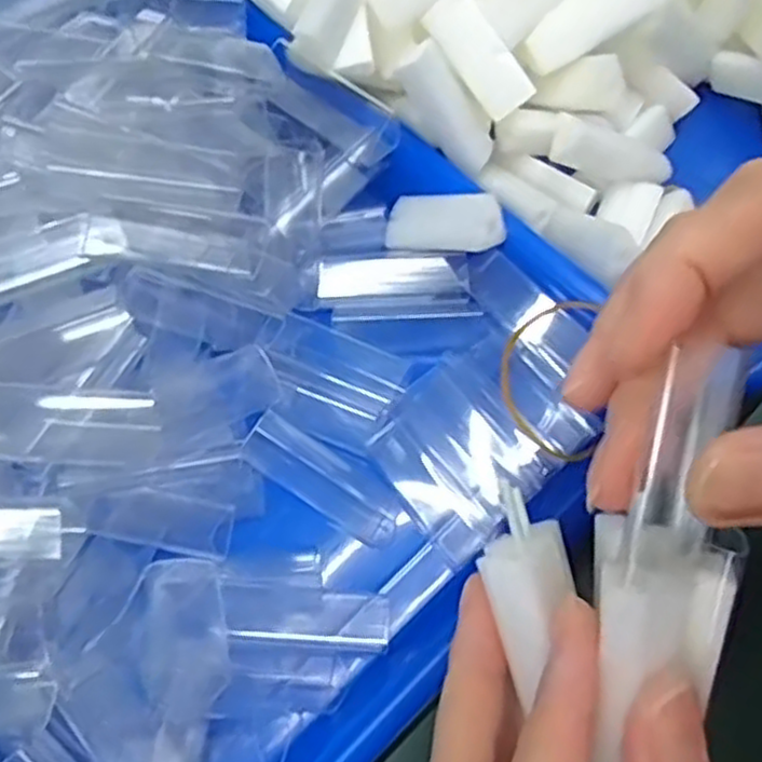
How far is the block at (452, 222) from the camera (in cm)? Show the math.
Endpoints: (387, 222), (504, 222)
Physical size ≈ 4.2 cm
Size in pixels = 504 - 387 = 117 px
Focal length ≈ 790 px
Distance from the camera = focal length * physical size / size in pixels = 790 * 4.2 / 117 = 28.4 cm
